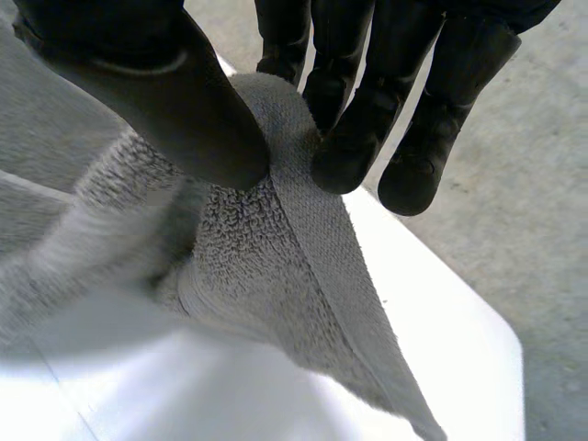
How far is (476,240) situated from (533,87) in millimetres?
233

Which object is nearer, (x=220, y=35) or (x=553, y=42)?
(x=553, y=42)

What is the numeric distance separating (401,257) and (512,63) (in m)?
0.311

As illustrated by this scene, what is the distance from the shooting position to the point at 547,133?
0.495 metres

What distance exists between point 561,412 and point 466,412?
308 millimetres

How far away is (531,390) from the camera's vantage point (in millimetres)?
585

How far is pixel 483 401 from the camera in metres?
0.420

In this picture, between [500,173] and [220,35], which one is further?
[220,35]

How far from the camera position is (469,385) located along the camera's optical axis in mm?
426

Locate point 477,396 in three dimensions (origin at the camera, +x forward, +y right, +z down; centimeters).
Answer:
(42.0, 21.8, 21.0)

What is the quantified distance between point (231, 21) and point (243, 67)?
92 mm

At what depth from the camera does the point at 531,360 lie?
0.574 m

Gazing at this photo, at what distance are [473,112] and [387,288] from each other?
11.68 inches

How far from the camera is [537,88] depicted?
488 millimetres

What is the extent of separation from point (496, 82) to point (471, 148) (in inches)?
3.81

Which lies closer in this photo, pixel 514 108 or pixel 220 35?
pixel 514 108

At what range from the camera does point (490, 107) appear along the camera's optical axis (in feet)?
1.714

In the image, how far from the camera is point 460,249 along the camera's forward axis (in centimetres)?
59.1

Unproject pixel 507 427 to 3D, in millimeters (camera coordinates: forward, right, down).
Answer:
(410, 248, 241)

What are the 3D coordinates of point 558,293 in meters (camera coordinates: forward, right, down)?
(0.533, 0.398, 0.113)

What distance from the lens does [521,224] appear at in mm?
537
